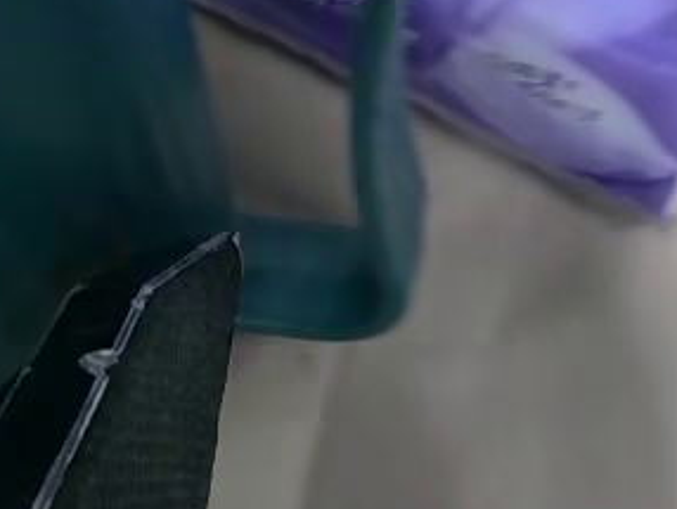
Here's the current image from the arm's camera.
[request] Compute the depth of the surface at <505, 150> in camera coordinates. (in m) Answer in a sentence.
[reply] The estimated depth of the surface at <505, 150> from the camera is 0.151 metres.
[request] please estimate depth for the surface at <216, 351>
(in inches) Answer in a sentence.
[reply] Measured from the camera, the surface at <216, 351> is 3.7 inches away.
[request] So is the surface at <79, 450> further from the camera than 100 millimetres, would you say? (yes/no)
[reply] no
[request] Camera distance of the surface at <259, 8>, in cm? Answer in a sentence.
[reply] The surface at <259, 8> sits 15.3 centimetres from the camera.
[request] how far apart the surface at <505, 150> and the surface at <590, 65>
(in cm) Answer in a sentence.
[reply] From the surface at <505, 150> to the surface at <590, 65> it is 3.1 centimetres.
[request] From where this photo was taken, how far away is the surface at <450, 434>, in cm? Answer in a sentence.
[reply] Along the camera's viewing axis, the surface at <450, 434> is 12.8 centimetres out.
